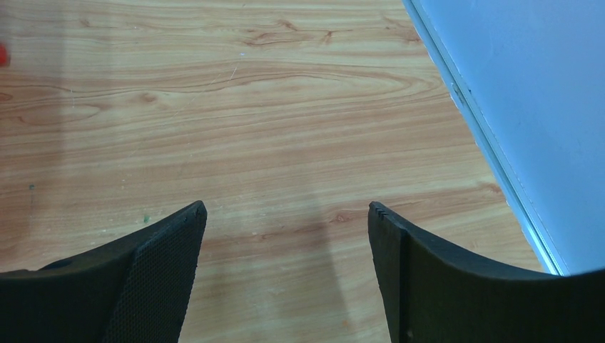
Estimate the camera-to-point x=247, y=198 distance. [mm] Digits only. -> 203
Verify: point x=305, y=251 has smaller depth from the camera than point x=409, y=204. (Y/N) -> Y
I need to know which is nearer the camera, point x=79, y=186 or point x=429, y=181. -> point x=79, y=186
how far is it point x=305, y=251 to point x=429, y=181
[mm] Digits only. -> 116
